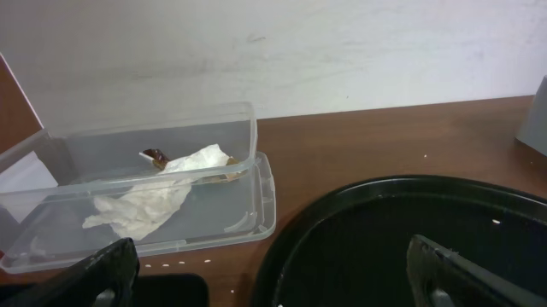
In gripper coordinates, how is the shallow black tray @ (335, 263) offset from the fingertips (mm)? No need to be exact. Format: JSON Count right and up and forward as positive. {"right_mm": 63, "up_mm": -152, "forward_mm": 134}
